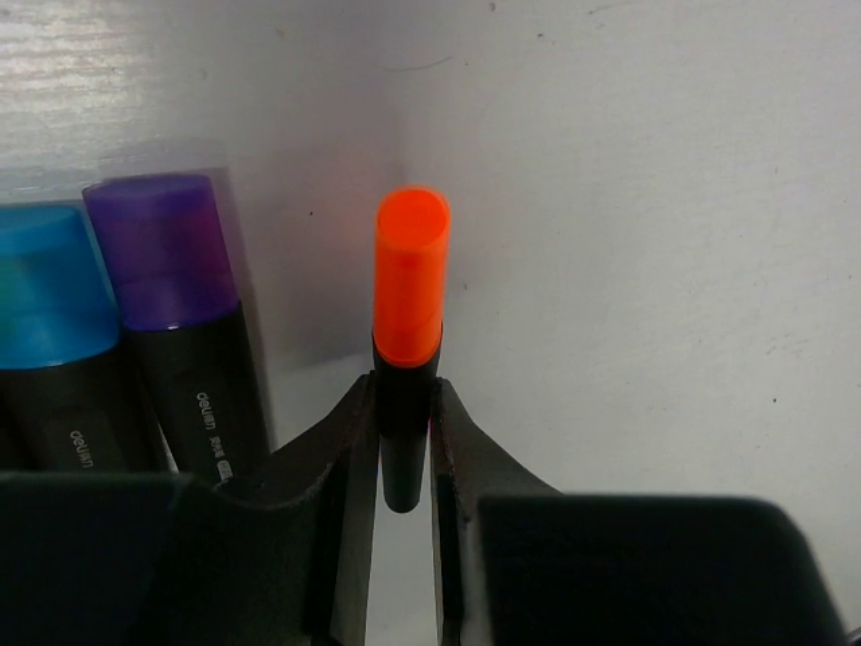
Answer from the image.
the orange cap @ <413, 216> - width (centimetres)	1.5
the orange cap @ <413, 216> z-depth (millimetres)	109
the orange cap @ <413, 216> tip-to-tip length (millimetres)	42
